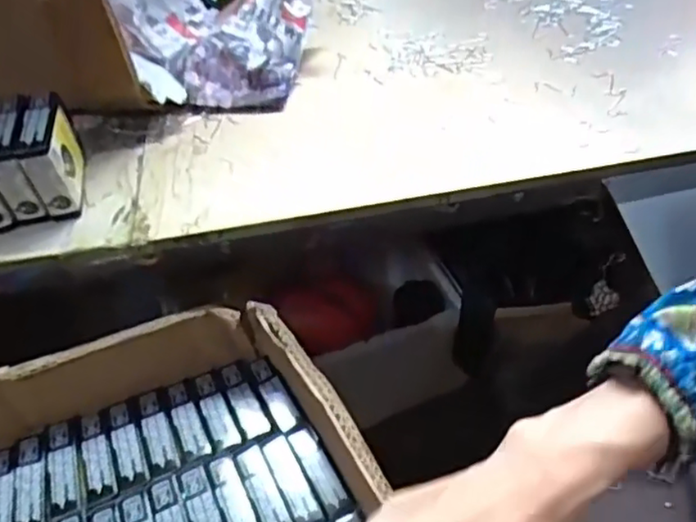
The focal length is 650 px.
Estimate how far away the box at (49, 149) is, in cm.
44.8
